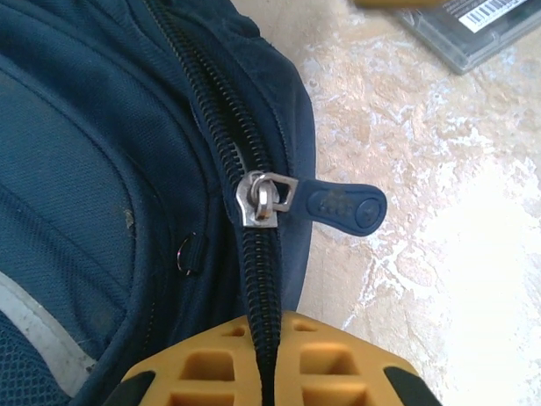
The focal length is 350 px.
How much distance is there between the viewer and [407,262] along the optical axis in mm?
136

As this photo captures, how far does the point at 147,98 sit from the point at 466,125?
0.455 ft

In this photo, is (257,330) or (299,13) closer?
(257,330)

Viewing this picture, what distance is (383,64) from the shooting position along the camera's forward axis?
16.8 cm

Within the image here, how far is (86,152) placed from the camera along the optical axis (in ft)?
0.44

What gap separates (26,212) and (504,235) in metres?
0.18

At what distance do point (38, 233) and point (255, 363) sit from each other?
0.11m

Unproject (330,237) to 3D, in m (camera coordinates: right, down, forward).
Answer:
(0.025, 0.014, 0.142)

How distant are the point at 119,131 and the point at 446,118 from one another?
14.2 cm

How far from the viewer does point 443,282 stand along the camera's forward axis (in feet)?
0.43

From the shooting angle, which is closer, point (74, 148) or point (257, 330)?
point (257, 330)

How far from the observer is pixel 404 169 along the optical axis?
14.9cm

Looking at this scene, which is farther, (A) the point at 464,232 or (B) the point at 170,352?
(A) the point at 464,232

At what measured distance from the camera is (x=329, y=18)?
0.600 ft

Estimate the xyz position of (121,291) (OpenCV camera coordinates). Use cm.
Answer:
(-5.2, 3.1, 11.9)

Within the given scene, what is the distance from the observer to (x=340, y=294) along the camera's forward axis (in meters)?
0.14

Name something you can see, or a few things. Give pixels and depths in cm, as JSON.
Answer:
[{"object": "silver slider", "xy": [263, 199], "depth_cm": 8.4}]

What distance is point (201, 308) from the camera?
12.1 cm
